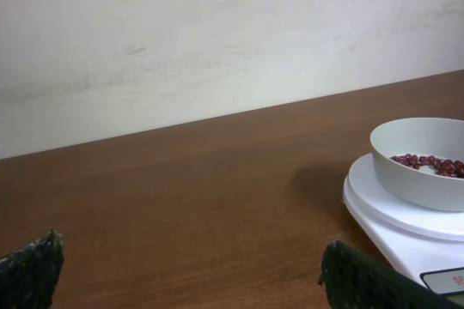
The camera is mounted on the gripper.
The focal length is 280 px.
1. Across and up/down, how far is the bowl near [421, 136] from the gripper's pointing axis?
right 10.1 in, down 1.9 in
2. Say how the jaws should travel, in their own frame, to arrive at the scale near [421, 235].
right 8.2 in, down 4.2 in, forward 5.0 in
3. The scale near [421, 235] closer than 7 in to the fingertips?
nope
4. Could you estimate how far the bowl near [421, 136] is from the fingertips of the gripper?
13.6 in
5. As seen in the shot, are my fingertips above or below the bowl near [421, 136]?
below
